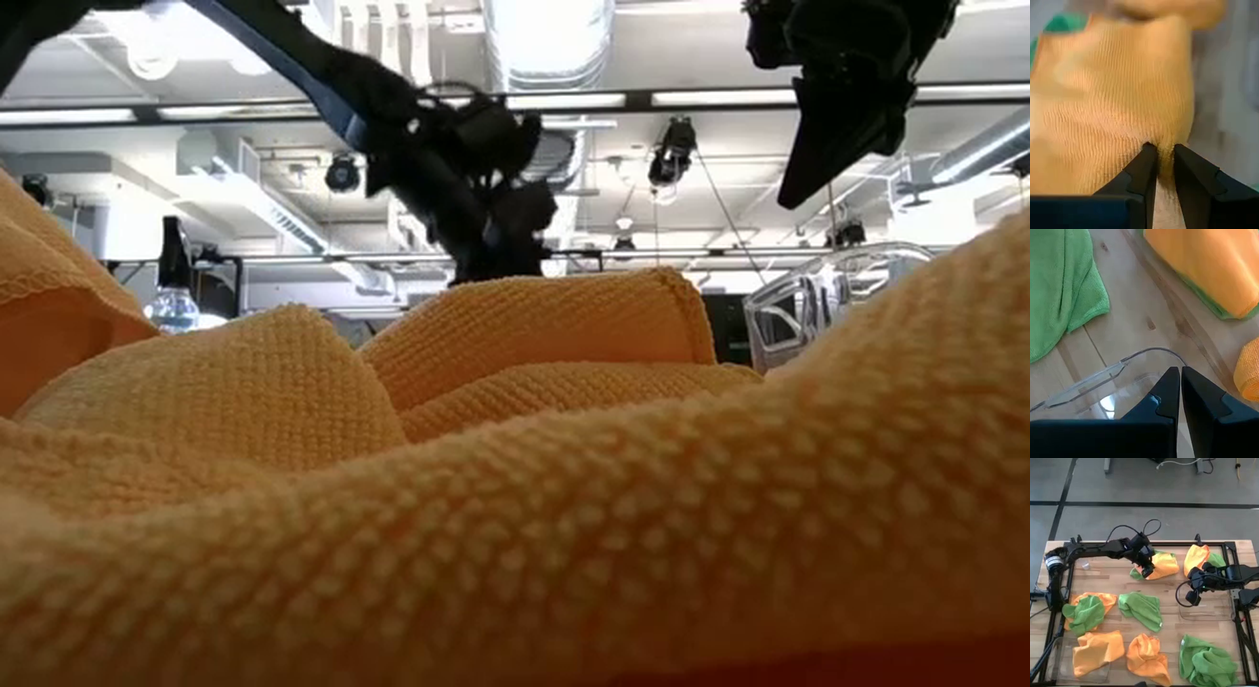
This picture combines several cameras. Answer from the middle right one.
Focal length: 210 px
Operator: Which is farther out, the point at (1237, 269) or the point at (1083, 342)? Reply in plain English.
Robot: the point at (1083, 342)
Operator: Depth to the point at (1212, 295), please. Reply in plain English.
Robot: It's about 267 millimetres away.
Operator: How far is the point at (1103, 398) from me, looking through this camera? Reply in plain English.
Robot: 275 millimetres or so.
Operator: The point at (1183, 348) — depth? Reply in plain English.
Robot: Estimated at 288 millimetres.
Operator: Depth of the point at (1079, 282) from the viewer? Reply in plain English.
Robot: It's about 297 millimetres away.
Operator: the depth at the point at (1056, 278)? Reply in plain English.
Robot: Maybe 287 millimetres.
